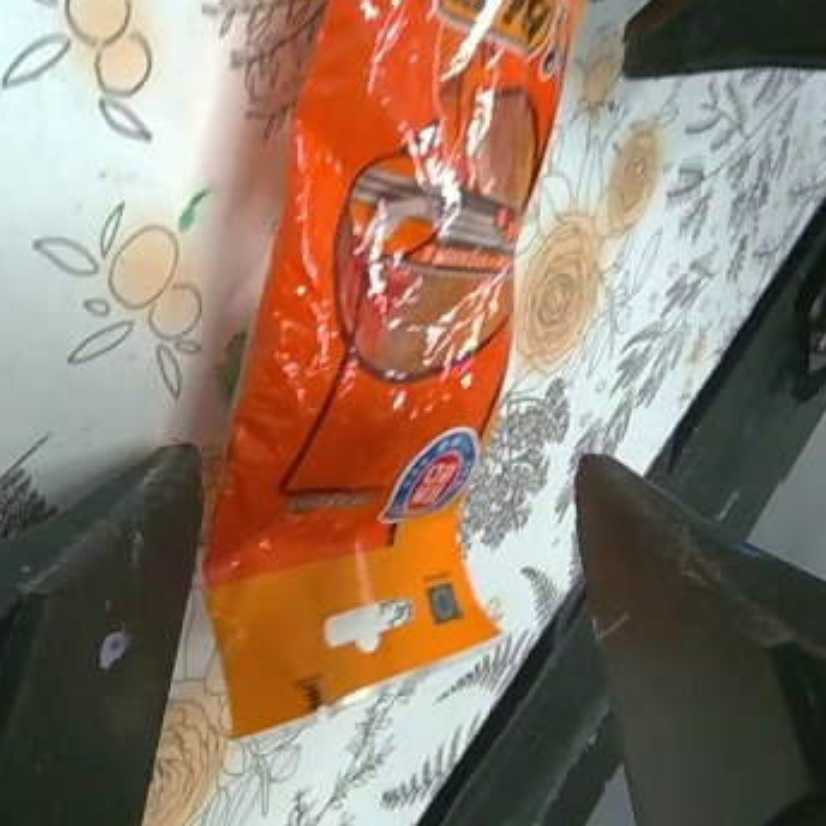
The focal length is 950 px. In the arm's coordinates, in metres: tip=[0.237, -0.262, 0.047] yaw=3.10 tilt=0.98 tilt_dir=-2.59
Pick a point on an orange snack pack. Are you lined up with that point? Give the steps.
Orange snack pack: at (378, 351)
Spot straight below the gripper: (333, 452)
Gap right in the image ≈ 0.008 m
Gap up in the image ≈ 0.016 m
Image right, in the arm's axes = (cos(yaw), sin(yaw)) = (cos(3.10), sin(3.10)) = (-0.999, 0.042)
Image up, in the arm's axes = (-sin(yaw), cos(yaw)) = (-0.042, -0.999)
Move = gap right · image right + gap up · image up = 0.008 · (-0.999, 0.042) + 0.016 · (-0.042, -0.999) = (-0.009, -0.016) m
Target = tip + move = (0.237, -0.262) + (-0.009, -0.016) = (0.228, -0.278) m
Distance to move = √((-0.009)² + (-0.016)²) = 0.018 m
Lined up (within 0.02 m)? 0.018 < 0.02, so yes
